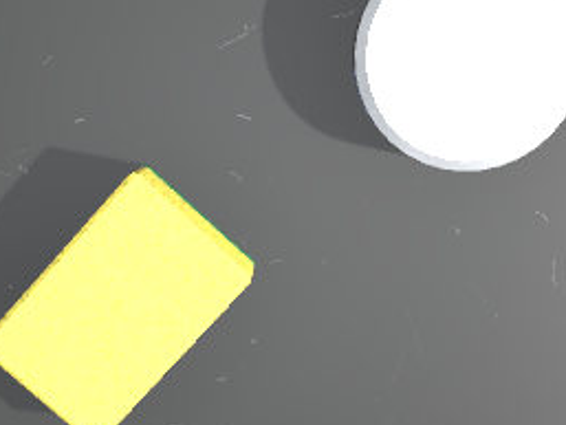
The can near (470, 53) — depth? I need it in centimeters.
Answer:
39.9
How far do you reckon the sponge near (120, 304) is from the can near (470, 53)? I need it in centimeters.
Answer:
16.3
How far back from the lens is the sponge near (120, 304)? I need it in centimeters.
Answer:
41.7
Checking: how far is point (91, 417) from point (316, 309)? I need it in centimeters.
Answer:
10.3
